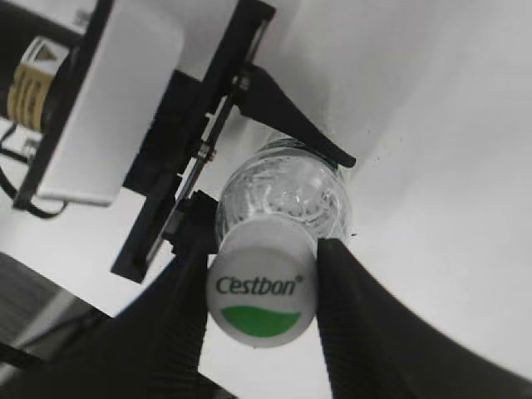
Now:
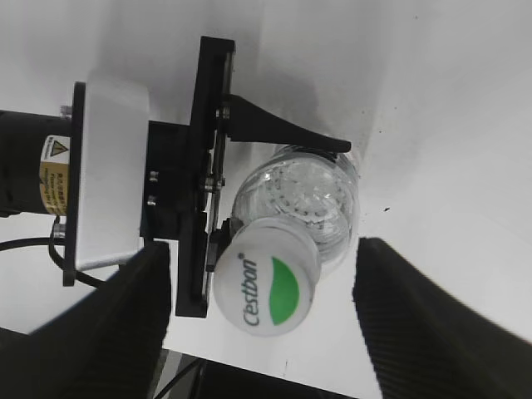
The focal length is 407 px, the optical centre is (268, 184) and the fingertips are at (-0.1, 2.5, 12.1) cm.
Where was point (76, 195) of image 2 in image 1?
[65, 116]
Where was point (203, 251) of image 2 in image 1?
[165, 215]
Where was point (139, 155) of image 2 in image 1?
[153, 99]
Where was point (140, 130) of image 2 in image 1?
[164, 72]
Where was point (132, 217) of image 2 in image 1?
[123, 162]
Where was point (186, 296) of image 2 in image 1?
[130, 255]
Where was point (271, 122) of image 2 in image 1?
[287, 109]
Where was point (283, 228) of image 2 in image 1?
[298, 236]
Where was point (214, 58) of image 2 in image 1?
[249, 21]
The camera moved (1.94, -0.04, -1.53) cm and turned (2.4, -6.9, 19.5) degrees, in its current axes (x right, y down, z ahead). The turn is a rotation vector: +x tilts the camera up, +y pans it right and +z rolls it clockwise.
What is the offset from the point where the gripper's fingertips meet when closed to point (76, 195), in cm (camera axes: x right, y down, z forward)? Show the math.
Same point in image 1: (65, 116)
Lens distortion: small
With the camera's turn undone = (65, 116) rotated by (-2.4, 6.9, -19.5) degrees = (115, 196)
Parallax in x = 115 − 76 = 39 px
Pixels from centre = 115 − 268 = -153 px
Depth = (focal length × move right − pixels from centre × move ahead) / parallax = (407 × 1.94 − (-153) × (-1.53)) / 39 = (789.58 − 234.09) / 39 = 555.49 / 39 = 14.2 cm
Right of the camera = (x − centre x) × depth / focal length = (76 − 268) × 14.2 / 407 = -6.7 cm
Down from the camera = (y − centre y) × depth / focal length = (195 − 184) × 14.2 / 407 = 0.4 cm
Offset = (right, down, depth) − fingertips = (-6.7, 0.4, 14.2) − (-0.1, 2.5, 12.1) = (-6.6, -2.1, 2.1) cm
Between the fingers? no
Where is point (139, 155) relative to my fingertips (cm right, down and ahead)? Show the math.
Same point in image 1: (153, 99)
Lens distortion: small
With the camera's turn undone = (153, 99) rotated by (-2.4, 6.9, -19.5) degrees = (186, 152)
Parallax in x = 186 − 139 = 47 px
Pixels from centre = 186 − 268 = -82 px
Depth = (focal length × move right − pixels from centre × move ahead) / parallax = (407 × 1.94 − (-82) × (-1.53)) / 47 = (789.58 − 125.46) / 47 = 664.12 / 47 = 14.1 cm
Right of the camera = (x − centre x) × depth / focal length = (139 − 268) × 14.1 / 407 = -4.5 cm
Down from the camera = (y − centre y) × depth / focal length = (155 − 184) × 14.1 / 407 = -1.0 cm
Offset = (right, down, depth) − fingertips = (-4.5, -1.0, 14.1) − (-0.1, 2.5, 12.1) = (-4.4, -3.5, 2.0) cm
Between the fingers? no
